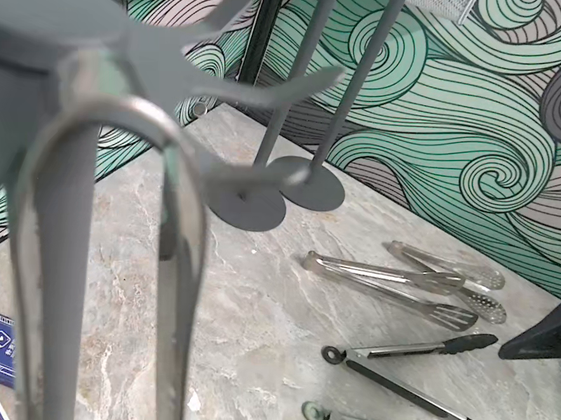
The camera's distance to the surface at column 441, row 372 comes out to 24.3 inches.
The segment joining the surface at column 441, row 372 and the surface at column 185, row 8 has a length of 24.0 inches.
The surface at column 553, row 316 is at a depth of 16.2 inches.
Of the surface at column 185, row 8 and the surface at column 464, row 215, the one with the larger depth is the surface at column 464, row 215.
